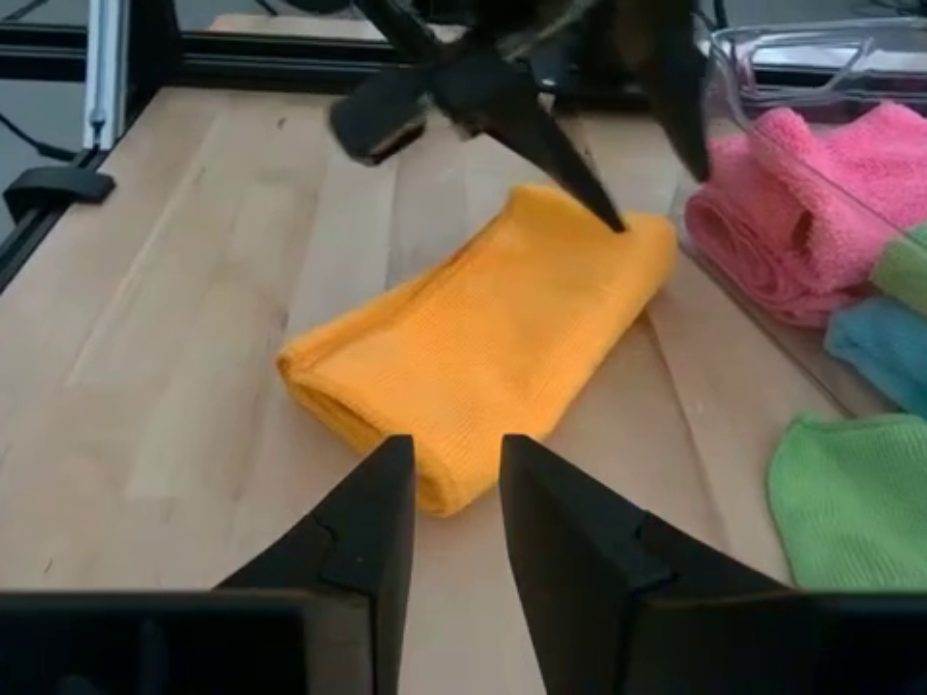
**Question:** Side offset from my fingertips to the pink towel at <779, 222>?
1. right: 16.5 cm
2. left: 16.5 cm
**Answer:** 1

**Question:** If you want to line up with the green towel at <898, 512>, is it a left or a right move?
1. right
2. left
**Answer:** 1

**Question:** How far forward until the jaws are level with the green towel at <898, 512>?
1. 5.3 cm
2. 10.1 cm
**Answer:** 2

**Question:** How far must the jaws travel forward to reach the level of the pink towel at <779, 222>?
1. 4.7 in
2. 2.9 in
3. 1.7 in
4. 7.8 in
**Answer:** 4

